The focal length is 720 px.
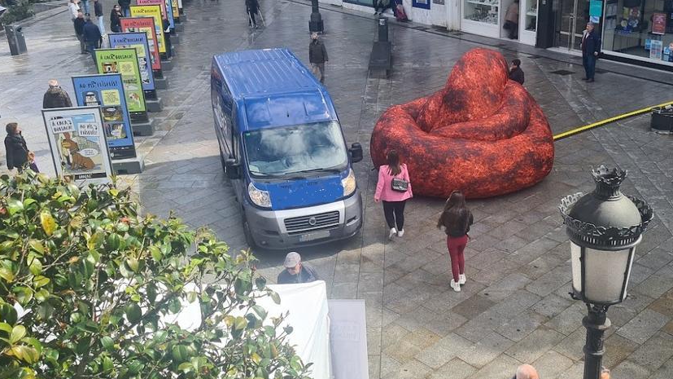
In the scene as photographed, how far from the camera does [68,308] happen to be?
3.76 m

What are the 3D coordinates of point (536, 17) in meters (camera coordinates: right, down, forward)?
(6.91, -5.93, 24.39)

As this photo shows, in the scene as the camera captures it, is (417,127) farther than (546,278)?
Yes

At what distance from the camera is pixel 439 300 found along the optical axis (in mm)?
9946

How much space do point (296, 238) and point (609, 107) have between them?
10.3 meters

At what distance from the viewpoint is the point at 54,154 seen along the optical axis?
522 inches

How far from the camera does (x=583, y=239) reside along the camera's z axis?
439cm

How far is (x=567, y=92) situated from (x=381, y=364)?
12.9 metres

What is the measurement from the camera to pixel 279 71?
13543 millimetres

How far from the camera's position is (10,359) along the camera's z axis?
335 centimetres

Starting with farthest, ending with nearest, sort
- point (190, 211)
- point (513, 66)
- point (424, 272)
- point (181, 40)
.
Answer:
point (181, 40) → point (513, 66) → point (190, 211) → point (424, 272)

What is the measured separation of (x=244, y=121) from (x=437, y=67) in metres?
12.2

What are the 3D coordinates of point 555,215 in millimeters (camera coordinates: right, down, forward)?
(3769, 448, 12108)

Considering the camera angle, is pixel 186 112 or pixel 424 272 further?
pixel 186 112

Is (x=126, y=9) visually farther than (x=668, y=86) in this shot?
Yes

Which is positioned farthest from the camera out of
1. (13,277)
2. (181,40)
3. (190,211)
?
(181,40)

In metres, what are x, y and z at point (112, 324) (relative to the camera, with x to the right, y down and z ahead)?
(-1.16, 0.70, 3.78)

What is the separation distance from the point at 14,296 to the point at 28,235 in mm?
552

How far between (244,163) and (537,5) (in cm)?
1593

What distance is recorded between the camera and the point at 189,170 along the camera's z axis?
15.2 metres

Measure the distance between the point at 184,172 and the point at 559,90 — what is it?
10.5 m

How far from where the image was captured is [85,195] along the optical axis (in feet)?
15.2

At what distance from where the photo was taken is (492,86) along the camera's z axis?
13945 mm
